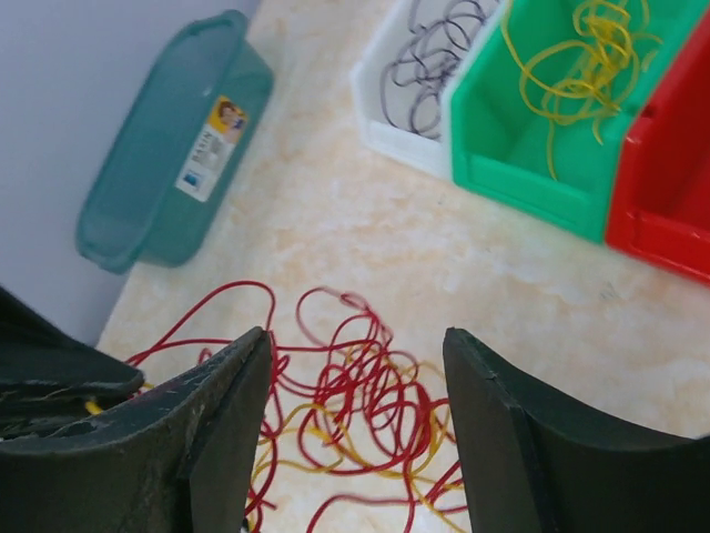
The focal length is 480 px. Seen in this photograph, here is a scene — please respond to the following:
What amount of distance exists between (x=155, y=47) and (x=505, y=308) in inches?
27.12

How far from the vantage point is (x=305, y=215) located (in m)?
0.507

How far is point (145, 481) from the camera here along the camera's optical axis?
66 millimetres

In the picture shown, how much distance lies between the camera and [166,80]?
2.444 feet

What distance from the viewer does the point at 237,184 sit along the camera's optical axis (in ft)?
2.030

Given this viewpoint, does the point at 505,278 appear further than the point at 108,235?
No

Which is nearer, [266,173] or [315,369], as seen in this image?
[315,369]

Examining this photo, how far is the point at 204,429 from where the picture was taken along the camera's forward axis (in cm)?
9.0

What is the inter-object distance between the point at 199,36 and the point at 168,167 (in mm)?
198

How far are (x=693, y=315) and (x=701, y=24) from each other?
14.8 cm

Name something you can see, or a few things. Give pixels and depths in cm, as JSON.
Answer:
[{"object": "white bin", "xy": [401, 146], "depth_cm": 39.5}]

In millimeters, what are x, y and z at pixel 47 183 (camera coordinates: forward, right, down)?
(687, -434, -117)

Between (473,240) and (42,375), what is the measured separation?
291 mm

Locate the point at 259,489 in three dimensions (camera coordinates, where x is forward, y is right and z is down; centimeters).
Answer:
(41.5, -8.3, 19.2)

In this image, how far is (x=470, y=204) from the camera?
0.376 metres

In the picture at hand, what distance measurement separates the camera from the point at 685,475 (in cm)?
4.2

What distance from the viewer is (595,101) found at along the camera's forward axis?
0.324m

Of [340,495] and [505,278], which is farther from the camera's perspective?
[340,495]
